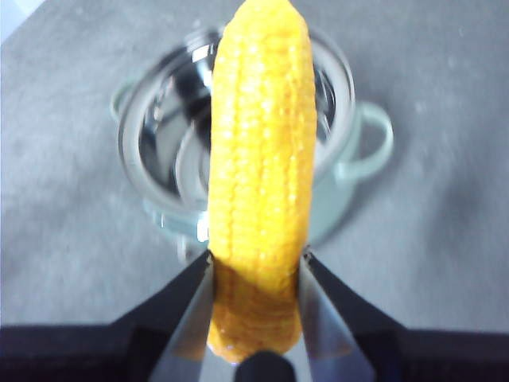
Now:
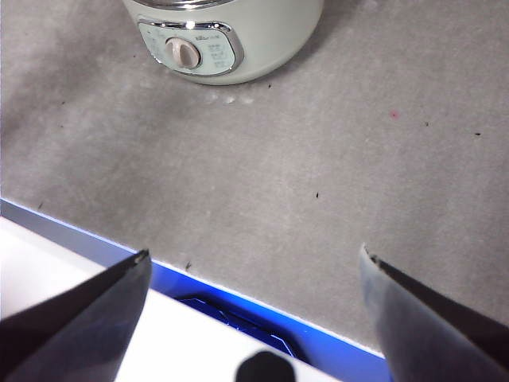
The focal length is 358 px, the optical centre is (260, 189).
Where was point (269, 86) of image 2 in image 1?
hidden
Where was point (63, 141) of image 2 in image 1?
[64, 298]
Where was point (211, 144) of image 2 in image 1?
hidden
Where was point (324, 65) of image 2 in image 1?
[361, 244]
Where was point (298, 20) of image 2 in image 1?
[332, 209]
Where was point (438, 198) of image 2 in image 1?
out of view
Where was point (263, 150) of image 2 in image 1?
hidden
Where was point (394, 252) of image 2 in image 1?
out of view
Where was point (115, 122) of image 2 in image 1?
[121, 282]
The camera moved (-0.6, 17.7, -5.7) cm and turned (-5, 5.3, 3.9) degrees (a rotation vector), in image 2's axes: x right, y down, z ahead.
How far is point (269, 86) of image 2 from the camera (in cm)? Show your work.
Match in image 1: hidden, so can't triangulate
Estimated depth: about 46.2 cm
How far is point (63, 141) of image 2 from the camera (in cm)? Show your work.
Match in image 1: (64, 298)
Lens distortion: small
Corrected for the turn = (64, 298) rotated by (5, -5.3, -3.9) degrees = (31, 284)
Parallax in y = 284 - 141 = 143 px
Pixels from centre = 284 - 189 = 95 px
Depth = (focal length * move down - pixels from centre * move ahead) / parallax = (358 * 17.7 - 95 * (-5.7)) / 143 = (6336.6 - (-541.5)) / 143 = 6878.1 / 143 = 48.1 cm
